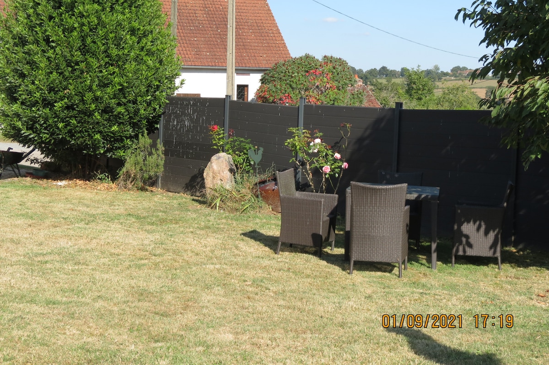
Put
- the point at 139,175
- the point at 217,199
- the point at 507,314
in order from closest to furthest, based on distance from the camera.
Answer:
the point at 507,314, the point at 217,199, the point at 139,175

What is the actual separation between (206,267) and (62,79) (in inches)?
268

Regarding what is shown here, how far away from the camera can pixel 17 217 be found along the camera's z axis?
9.27 meters

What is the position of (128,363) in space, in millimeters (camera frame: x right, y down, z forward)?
(-1044, 1301, 4160)

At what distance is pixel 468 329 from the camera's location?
195 inches

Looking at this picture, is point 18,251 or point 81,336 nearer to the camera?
point 81,336

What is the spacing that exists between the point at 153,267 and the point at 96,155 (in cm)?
758

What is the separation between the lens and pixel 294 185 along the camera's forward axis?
8.36 meters

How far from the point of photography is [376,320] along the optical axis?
5.15m

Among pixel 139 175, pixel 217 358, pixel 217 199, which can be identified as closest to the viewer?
pixel 217 358

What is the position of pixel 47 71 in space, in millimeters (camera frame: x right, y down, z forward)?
(-4580, -2251, 11711)

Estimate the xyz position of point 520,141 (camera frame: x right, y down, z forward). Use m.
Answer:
(2.89, -0.48, 6.82)

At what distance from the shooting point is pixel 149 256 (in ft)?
23.8

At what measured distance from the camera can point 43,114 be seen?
465 inches

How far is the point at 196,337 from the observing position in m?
4.67

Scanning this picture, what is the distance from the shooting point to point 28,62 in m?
11.8

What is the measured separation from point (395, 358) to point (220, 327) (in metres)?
1.48

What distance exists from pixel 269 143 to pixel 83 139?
4.07m

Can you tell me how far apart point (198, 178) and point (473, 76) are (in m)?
6.99

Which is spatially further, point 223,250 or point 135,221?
point 135,221

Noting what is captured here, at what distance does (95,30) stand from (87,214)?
167 inches

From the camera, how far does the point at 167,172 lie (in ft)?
42.5

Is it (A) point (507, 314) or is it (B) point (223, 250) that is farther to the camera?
(B) point (223, 250)
